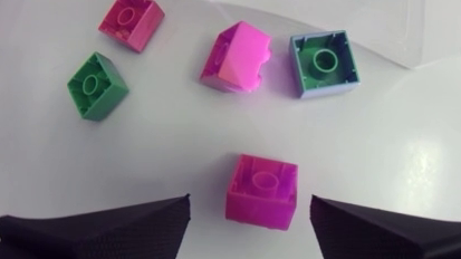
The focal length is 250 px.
**Question:** Please work out how wide the pink brick at column 265, row 181 is. Tell me briefly.
**Answer:** 3.1 cm, roughly.

**Question:** I'd like the distance from the camera to the pink brick at column 265, row 181. Tell me briefly.
**Answer:** 12.0 cm.

